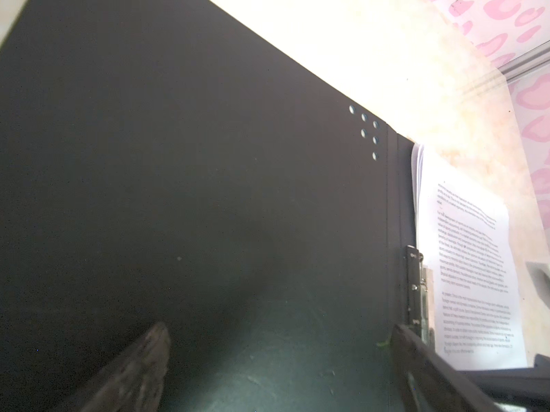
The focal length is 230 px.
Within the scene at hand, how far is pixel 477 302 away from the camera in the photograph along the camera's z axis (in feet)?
0.81

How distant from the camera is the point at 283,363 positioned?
0.12 metres

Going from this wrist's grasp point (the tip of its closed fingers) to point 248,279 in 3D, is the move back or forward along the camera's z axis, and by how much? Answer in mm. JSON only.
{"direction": "forward", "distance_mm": 26}

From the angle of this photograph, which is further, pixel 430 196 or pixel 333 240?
pixel 430 196

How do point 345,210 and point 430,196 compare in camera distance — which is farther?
point 430,196

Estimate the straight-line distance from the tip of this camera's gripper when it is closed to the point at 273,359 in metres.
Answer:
0.03

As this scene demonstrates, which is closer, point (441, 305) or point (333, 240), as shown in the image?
point (333, 240)

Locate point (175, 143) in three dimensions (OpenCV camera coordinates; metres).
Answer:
(-0.049, -0.029, 0.114)

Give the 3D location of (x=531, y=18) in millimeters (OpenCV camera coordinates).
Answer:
(487, -333, 432)

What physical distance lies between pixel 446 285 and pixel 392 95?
18.2 cm

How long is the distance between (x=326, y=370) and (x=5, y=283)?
5.79 inches

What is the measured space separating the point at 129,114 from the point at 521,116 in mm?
785

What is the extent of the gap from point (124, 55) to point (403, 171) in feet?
0.74

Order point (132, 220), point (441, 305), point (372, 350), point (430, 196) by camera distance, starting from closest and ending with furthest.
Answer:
point (132, 220) → point (372, 350) → point (441, 305) → point (430, 196)

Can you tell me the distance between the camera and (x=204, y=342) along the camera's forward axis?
10.2 cm

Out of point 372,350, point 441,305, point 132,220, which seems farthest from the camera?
point 441,305

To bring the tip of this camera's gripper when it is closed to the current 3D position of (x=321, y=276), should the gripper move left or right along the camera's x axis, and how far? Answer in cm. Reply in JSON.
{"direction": "right", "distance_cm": 2.9}

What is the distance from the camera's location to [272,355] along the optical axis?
4.68 inches

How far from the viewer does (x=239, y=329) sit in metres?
0.11

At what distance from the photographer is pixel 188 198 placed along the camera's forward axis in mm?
112

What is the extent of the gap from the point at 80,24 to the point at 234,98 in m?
0.07

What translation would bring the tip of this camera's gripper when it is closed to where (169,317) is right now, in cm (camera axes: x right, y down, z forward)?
(-4.4, -0.7, 0.4)

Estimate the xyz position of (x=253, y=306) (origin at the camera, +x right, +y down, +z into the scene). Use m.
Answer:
(-0.011, 0.048, 0.119)

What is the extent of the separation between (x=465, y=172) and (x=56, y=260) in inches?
15.32

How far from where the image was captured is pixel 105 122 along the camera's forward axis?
10.1 centimetres

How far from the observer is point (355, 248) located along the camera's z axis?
164 mm

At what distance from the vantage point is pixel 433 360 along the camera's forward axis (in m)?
0.07
